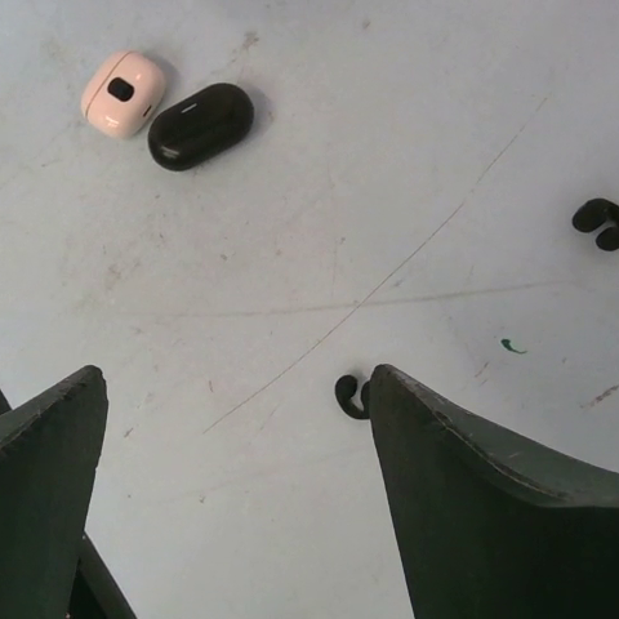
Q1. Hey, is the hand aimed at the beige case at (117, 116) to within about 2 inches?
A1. No

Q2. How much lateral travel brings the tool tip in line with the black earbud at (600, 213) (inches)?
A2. 7.0 inches right

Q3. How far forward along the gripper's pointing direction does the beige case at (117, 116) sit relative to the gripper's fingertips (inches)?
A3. 9.0 inches

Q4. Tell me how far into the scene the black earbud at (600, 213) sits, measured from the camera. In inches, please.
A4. 10.7 inches

